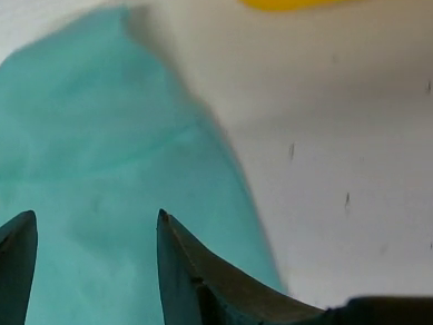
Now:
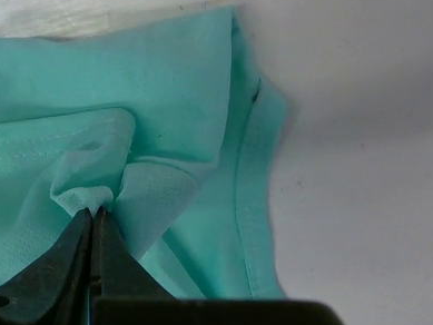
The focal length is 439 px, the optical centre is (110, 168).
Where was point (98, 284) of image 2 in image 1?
on the gripper
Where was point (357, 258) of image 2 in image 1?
out of view
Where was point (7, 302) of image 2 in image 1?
on the gripper
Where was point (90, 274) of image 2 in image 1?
on the gripper
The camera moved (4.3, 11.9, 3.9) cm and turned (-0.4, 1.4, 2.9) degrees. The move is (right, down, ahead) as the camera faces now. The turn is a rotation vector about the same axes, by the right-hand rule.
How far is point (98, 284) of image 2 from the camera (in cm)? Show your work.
In image 1: it moves with the camera, so can't triangulate
Depth by eye ≈ 8.6 cm
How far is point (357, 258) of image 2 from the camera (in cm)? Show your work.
In image 1: out of view, so can't triangulate
Depth by eye ≈ 20.7 cm
